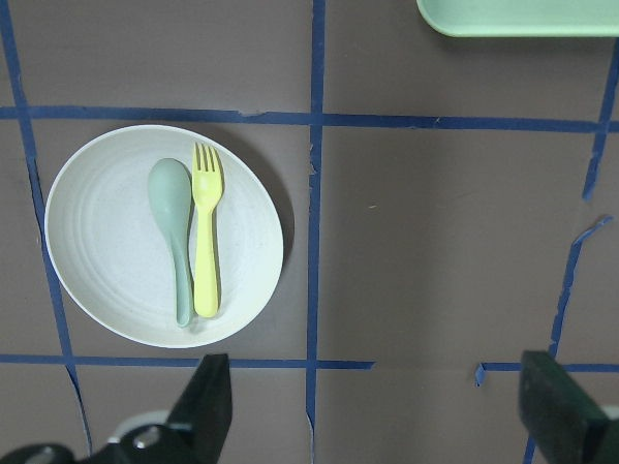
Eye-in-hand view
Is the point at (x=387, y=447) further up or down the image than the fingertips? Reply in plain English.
The point at (x=387, y=447) is further down in the image.

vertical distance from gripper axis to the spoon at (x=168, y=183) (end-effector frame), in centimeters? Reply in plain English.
3.9 centimetres up in the wrist view.

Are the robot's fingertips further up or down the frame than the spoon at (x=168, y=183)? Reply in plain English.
The robot's fingertips are further down in the frame.

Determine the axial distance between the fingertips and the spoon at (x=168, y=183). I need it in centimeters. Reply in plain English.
25.4 centimetres or so.

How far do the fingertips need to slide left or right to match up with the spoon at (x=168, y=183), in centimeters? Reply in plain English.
About 15.9 centimetres to the left.

